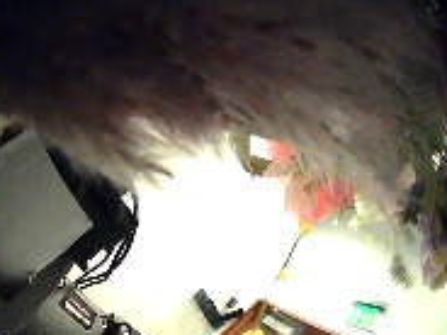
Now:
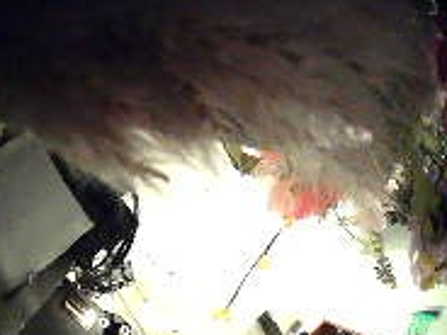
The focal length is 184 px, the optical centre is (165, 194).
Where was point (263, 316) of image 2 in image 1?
[199, 294]
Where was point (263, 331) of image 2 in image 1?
[200, 309]
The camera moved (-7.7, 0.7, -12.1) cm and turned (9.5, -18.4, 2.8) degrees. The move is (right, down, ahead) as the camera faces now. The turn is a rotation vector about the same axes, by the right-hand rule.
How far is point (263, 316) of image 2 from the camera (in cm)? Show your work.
In image 1: (199, 294)
Lens distortion: too large to triangulate
Depth ≈ 111.1 cm
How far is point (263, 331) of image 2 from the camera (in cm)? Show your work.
In image 1: (200, 309)
Lens distortion: too large to triangulate
Depth ≈ 107.9 cm
